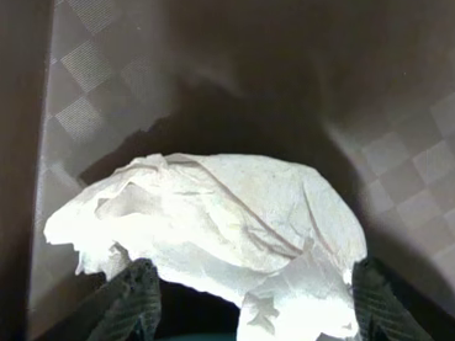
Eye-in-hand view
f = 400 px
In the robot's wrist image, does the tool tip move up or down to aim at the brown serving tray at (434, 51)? Up.
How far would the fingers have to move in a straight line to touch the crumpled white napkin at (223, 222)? 0.015 meters.
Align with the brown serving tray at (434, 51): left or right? Right.
